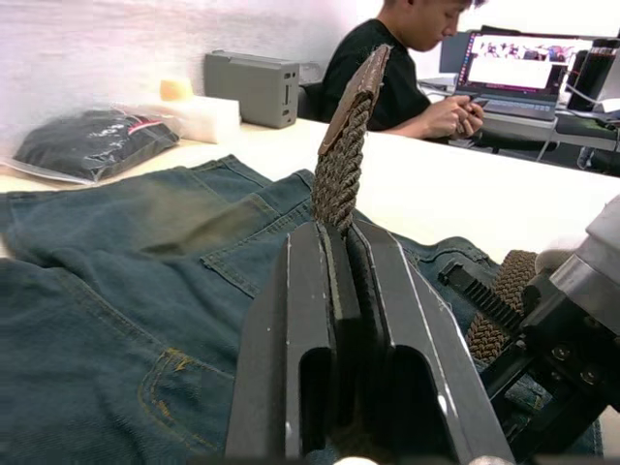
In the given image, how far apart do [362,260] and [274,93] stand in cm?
71.3

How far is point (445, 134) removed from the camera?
82.6cm

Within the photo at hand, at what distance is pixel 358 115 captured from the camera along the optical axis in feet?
0.344

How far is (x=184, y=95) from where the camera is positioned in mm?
667

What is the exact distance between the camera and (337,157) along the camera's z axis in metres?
0.107

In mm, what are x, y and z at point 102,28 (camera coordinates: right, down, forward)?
(-308, -299, 572)

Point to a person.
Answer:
(408,69)

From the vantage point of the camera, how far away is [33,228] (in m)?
0.339

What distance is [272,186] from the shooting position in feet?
1.372

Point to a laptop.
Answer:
(528, 73)

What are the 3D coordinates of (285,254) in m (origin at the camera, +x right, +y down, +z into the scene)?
(-0.004, 0.005, 0.072)

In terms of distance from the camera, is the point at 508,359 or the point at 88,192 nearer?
the point at 508,359

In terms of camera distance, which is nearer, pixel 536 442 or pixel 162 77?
pixel 536 442

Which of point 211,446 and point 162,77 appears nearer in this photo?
point 211,446

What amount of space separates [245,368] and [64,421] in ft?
0.621

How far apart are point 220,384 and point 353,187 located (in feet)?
0.519

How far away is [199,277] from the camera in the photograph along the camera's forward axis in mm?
296

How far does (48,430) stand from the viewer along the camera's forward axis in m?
0.185

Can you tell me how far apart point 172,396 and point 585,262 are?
197 millimetres
